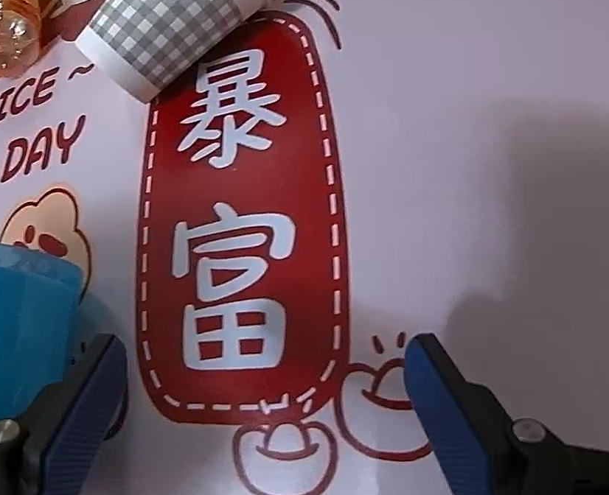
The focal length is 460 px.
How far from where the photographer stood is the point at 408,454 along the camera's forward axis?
144 millimetres

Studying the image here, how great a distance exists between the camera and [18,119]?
0.836 ft

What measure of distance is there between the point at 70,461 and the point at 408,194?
147mm

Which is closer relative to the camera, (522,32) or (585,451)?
(585,451)

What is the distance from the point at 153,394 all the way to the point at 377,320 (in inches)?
3.74

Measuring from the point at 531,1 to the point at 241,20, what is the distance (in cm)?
15.5

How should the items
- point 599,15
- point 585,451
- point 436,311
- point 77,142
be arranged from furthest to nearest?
point 77,142
point 599,15
point 436,311
point 585,451

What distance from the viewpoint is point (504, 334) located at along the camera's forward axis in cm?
14.9

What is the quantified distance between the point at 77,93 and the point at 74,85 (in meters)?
0.011

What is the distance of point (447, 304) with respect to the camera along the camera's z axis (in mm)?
158

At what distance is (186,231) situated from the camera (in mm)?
193

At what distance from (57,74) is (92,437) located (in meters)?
0.264

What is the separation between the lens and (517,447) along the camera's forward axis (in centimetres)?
7.5

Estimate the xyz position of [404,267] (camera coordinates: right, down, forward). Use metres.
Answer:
(0.037, 0.008, 0.166)

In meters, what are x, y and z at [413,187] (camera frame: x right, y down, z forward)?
(0.044, -0.023, 0.175)

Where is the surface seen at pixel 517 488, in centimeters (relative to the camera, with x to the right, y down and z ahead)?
(4.0, 4.4, 6.7)

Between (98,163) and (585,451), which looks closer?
(585,451)

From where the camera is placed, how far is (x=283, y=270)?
17.6 cm

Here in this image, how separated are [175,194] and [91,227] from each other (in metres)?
0.050

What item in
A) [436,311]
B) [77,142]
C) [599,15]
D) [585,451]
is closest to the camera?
[585,451]

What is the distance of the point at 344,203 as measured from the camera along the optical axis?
7.08 inches

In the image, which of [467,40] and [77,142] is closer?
[467,40]

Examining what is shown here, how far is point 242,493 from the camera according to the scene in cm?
15.1
